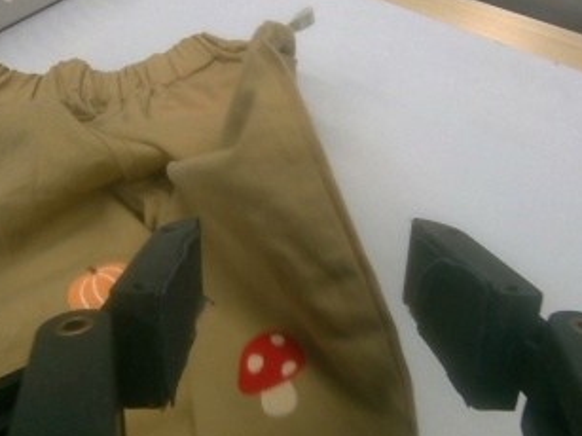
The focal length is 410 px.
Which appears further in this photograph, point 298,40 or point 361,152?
point 298,40

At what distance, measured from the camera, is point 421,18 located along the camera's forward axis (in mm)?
361

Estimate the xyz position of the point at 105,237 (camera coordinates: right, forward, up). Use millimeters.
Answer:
(-93, 200, -10)

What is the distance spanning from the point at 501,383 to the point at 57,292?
0.549ft

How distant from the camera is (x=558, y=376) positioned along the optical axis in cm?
6.2

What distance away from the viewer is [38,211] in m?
0.188

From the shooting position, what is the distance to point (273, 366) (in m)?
0.168

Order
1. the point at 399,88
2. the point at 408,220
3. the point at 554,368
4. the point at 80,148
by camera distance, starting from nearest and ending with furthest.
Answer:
the point at 554,368 → the point at 80,148 → the point at 408,220 → the point at 399,88

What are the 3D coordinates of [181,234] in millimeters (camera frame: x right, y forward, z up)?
(-25, 92, -4)

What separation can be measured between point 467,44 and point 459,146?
12.2 centimetres

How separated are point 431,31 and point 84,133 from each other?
289 mm

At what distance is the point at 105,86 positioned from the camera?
11.32 inches

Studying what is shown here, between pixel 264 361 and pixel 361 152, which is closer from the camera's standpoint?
pixel 264 361

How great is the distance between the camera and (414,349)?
0.636ft

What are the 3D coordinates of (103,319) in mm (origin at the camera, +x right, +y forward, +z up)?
(-31, 65, -17)

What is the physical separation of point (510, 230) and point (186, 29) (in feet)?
0.929

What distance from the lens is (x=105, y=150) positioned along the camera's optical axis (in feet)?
0.655

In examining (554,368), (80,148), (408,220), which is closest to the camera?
(554,368)

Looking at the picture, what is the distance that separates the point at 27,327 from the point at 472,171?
25.1cm

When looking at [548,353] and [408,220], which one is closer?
[548,353]

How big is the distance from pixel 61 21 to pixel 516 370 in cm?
39.9

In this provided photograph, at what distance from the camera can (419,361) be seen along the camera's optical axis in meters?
0.191

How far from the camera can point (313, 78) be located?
0.305 metres
